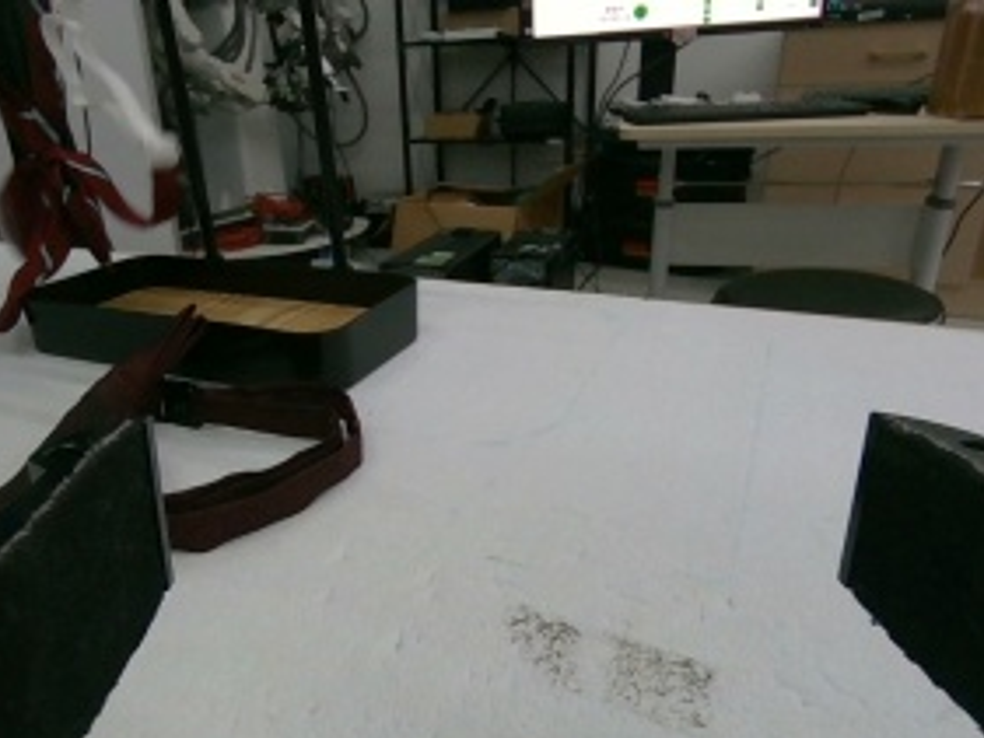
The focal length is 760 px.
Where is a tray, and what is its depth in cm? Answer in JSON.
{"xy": [271, 341], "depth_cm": 32.8}
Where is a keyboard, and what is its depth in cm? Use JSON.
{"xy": [803, 110], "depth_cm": 138.1}
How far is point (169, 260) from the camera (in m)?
0.468
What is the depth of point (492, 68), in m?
3.100
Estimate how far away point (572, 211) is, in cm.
289.8
